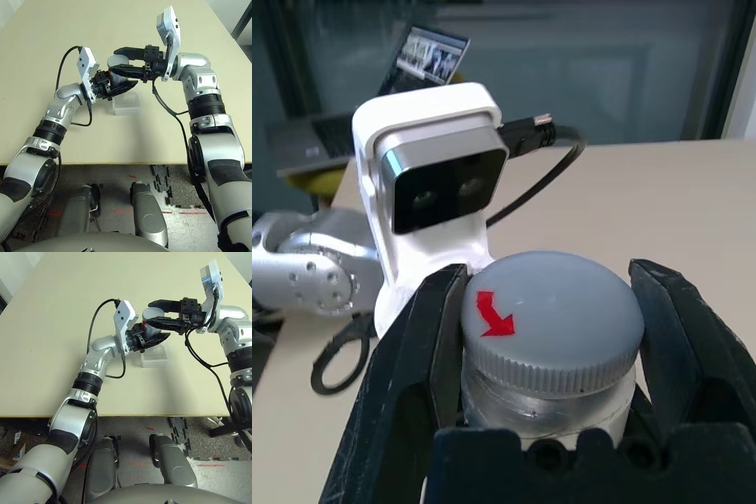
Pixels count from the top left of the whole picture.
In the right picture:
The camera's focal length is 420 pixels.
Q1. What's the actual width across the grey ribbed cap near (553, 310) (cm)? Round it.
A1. Around 5 cm, I'd say.

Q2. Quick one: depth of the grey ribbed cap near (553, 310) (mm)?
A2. That's 108 mm.

